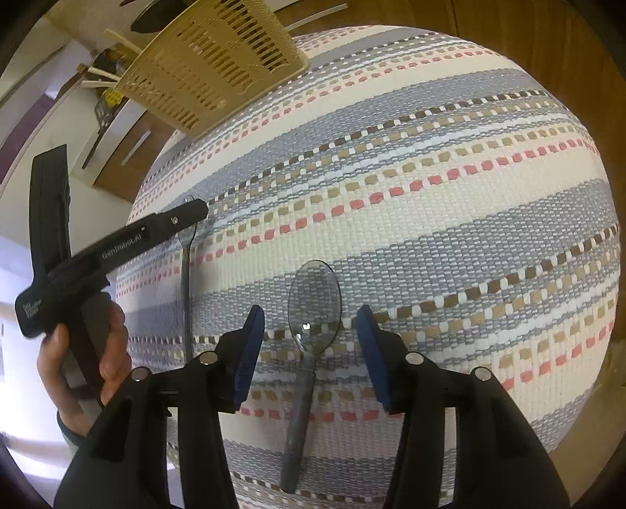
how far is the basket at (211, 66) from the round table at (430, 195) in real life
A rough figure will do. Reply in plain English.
distance from the round table at (430, 195) to the basket at (211, 66) is roughly 24 centimeters
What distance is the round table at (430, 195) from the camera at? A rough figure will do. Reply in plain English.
Seen from the camera, the round table at (430, 195) lies at a depth of 13 centimeters.
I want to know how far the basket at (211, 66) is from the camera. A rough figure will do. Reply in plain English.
Measured from the camera, the basket at (211, 66) is 18 centimeters away.
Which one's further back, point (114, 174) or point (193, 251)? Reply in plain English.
For point (114, 174) versus point (193, 251), the deeper object is point (114, 174).
